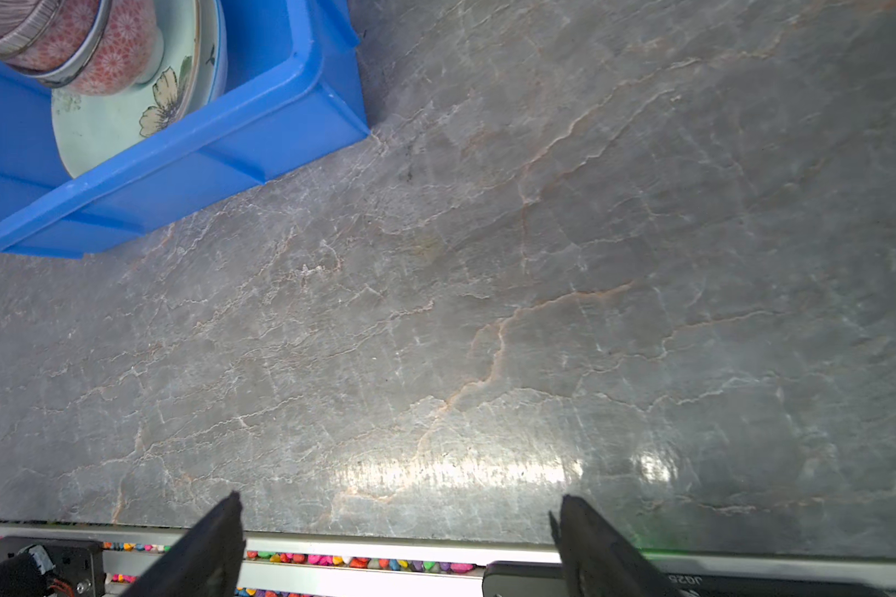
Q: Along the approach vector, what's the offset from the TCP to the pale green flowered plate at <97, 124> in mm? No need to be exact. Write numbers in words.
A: three hundred twenty-two millimetres
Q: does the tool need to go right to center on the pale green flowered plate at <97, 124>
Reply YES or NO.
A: NO
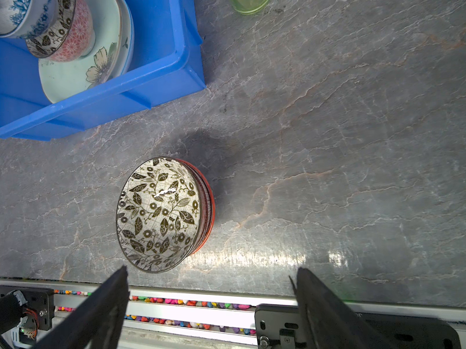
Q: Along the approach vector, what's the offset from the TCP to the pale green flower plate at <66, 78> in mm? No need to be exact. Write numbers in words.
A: three hundred twenty-two millimetres
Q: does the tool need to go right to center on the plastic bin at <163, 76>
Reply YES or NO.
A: NO
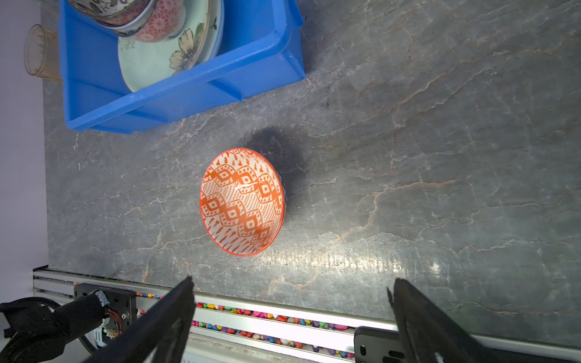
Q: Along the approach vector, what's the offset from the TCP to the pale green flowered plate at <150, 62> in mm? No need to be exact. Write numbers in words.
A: three hundred five millimetres
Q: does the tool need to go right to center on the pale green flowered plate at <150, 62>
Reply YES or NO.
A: NO
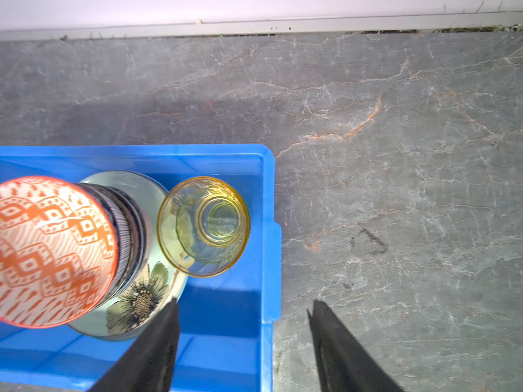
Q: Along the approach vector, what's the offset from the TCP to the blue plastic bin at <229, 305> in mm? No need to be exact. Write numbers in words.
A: one hundred forty-six millimetres
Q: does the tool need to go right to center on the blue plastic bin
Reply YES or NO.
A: NO
